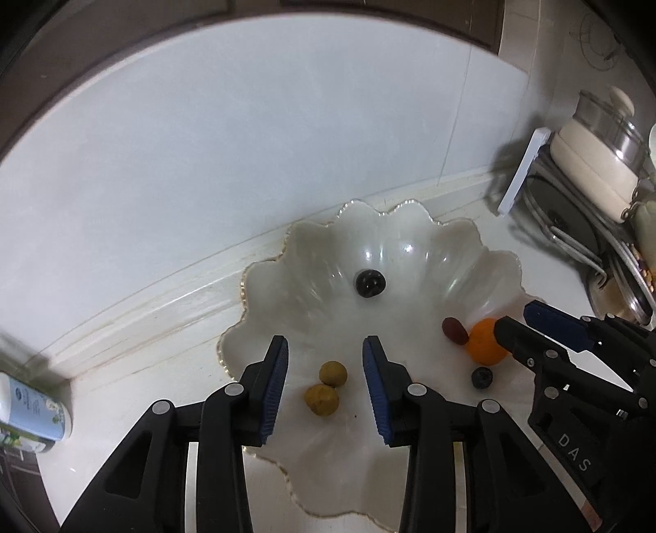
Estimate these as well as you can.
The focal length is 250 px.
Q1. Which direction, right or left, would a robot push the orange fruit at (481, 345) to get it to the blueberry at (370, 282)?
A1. left

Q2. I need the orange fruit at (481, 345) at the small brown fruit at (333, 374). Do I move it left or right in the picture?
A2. left

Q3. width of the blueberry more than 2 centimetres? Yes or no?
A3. yes

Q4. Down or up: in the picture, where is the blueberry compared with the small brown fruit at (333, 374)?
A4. up

